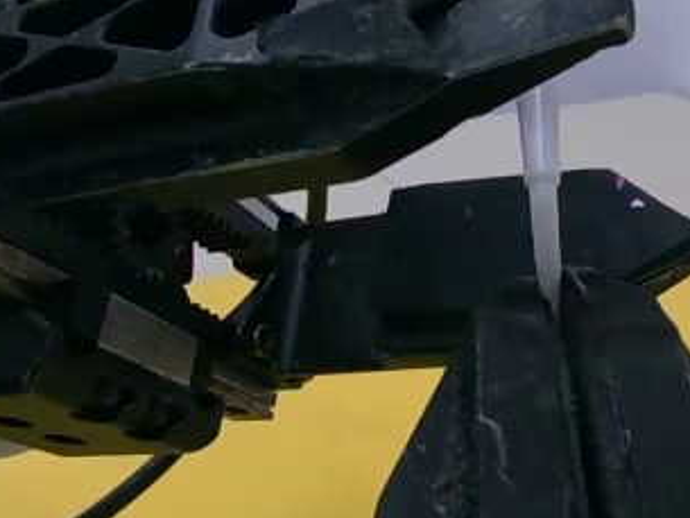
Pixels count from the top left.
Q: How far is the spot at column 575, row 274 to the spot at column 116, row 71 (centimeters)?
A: 5
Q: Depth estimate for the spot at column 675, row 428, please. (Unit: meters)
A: 0.06
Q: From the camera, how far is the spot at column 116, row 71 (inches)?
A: 4
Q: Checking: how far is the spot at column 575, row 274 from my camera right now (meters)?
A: 0.09
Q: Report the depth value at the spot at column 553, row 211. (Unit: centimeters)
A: 9
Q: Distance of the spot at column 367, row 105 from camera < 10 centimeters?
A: Yes.
